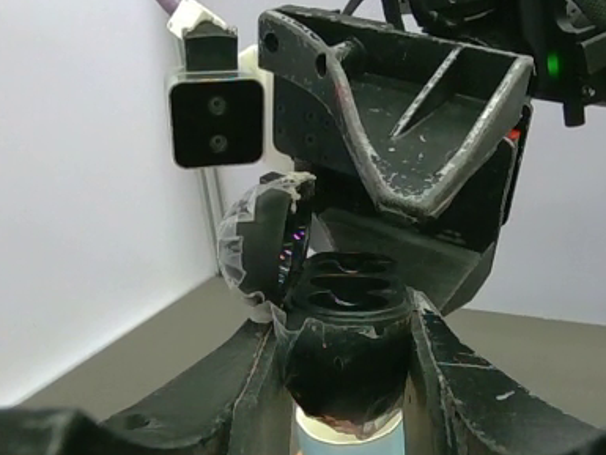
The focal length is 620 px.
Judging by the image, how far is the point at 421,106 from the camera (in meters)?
0.184

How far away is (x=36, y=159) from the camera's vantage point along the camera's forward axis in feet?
2.568

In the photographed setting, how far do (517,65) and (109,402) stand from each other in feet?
2.172

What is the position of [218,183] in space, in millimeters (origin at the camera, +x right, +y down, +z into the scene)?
(-141, -74, 1047)

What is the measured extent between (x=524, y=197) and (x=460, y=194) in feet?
2.020

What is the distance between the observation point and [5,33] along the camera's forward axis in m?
0.734

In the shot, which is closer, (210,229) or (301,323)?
(301,323)

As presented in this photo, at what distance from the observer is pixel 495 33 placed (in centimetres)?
28.6

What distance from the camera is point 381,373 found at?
0.108 meters

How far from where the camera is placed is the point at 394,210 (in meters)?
0.151

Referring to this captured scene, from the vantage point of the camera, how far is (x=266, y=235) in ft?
0.377

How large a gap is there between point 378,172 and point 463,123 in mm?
42

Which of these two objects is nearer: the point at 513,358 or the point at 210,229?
the point at 513,358

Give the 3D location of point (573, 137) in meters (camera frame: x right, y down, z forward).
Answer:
(0.334, -0.111, 0.737)

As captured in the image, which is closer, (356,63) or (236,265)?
(236,265)

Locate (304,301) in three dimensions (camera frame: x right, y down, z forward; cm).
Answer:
(0.0, 1.4, 11.5)

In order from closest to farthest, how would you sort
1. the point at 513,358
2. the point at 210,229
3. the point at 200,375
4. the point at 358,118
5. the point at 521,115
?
1. the point at 200,375
2. the point at 358,118
3. the point at 521,115
4. the point at 513,358
5. the point at 210,229

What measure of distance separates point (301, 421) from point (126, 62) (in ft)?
2.081

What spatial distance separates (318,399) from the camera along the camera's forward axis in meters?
0.109

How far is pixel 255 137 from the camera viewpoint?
28.7 cm

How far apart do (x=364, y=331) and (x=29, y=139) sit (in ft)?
2.485

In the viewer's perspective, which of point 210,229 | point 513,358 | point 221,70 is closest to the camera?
point 221,70

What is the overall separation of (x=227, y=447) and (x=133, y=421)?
0.66 inches
